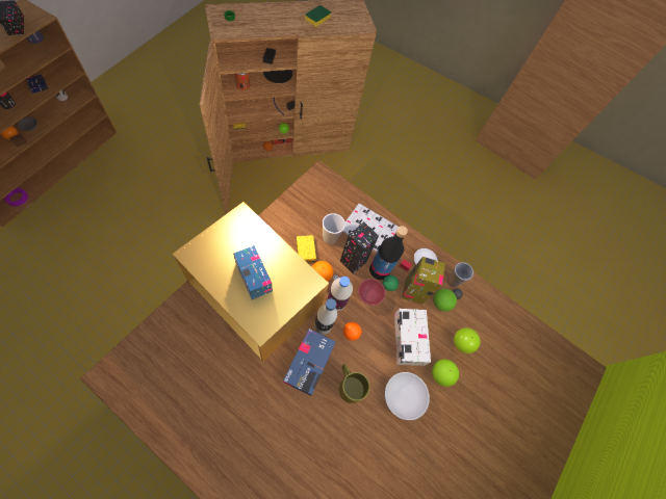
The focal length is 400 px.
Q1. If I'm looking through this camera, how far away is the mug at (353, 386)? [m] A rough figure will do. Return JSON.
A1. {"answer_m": 1.3}

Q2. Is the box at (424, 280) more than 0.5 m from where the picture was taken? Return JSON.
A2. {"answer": true}

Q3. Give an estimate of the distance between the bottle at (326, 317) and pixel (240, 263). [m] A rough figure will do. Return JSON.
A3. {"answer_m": 0.3}

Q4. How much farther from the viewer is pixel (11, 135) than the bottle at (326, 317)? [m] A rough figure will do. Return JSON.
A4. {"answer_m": 0.9}

